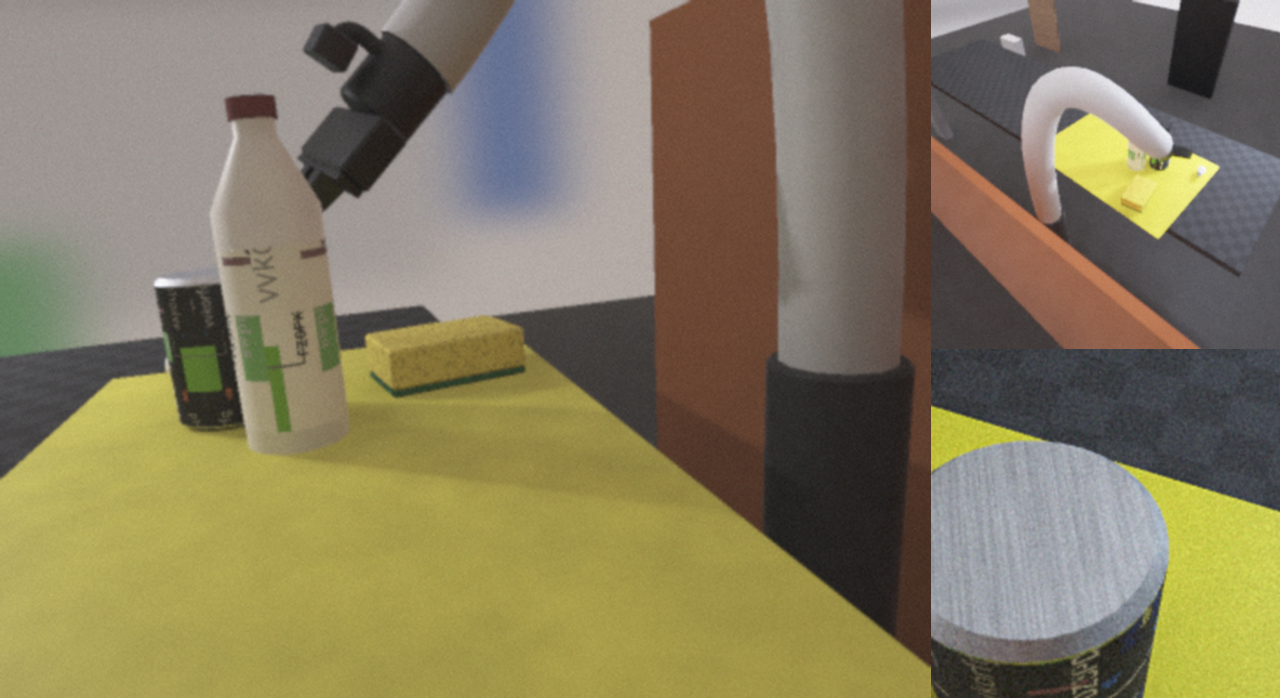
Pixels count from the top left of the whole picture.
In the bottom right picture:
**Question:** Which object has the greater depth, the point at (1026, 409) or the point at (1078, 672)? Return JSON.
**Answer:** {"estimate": "point at (1026, 409)"}

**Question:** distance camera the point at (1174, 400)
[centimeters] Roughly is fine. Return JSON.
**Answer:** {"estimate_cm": 38}

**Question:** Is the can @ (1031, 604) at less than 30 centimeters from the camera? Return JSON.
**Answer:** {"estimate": true}

